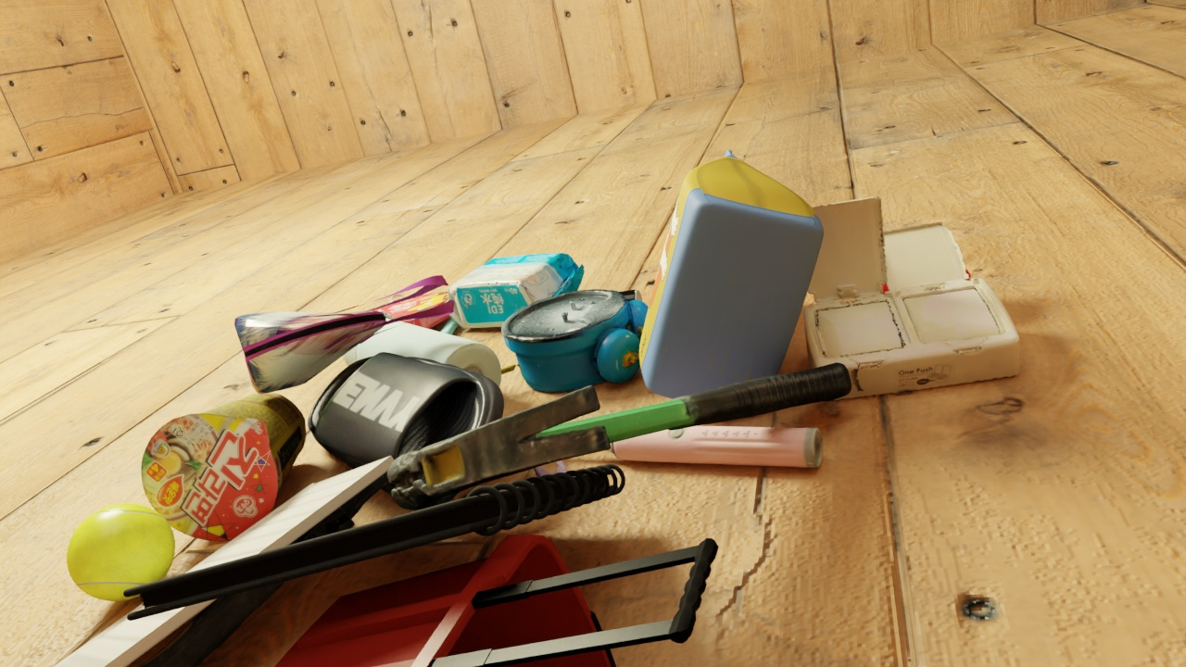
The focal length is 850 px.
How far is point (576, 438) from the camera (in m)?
0.487
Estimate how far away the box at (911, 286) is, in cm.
65.2
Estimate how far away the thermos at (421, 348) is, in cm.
80.7
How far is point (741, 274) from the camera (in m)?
0.635
